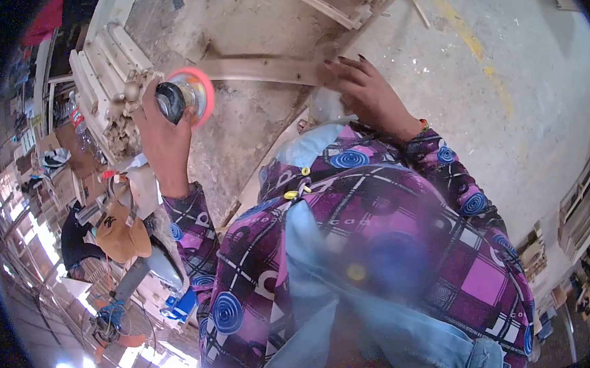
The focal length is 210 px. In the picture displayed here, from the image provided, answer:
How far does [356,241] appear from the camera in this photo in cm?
14.5

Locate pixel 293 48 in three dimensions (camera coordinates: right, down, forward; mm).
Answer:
(-7, -240, 319)

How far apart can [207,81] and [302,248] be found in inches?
12.31

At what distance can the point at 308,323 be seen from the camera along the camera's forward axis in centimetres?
12.3

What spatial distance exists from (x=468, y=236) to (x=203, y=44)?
20.70 inches

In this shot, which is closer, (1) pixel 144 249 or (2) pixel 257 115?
(2) pixel 257 115

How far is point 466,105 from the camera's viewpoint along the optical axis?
934 millimetres

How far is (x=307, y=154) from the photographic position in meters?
0.30

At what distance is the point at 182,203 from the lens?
264 millimetres

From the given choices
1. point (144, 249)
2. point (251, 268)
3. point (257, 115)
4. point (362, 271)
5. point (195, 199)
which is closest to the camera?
point (362, 271)

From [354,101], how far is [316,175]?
4.98 inches

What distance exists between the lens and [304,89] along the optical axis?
13.95 inches

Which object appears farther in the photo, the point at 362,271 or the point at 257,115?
the point at 257,115

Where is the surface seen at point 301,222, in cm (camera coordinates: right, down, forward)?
(0.5, 3.1, 16.8)

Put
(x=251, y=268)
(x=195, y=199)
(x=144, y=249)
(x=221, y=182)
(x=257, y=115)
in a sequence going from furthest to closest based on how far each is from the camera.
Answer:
(x=144, y=249) → (x=221, y=182) → (x=257, y=115) → (x=195, y=199) → (x=251, y=268)

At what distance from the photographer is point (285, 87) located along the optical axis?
0.36 meters

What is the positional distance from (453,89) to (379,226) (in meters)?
1.33

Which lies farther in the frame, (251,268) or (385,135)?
(385,135)

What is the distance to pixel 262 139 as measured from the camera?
423mm

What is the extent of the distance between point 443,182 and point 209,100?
402 millimetres

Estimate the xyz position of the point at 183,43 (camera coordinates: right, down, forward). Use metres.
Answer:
(-0.259, -0.316, 0.351)

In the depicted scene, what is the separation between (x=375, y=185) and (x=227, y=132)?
1.185 feet

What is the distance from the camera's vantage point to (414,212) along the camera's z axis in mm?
143
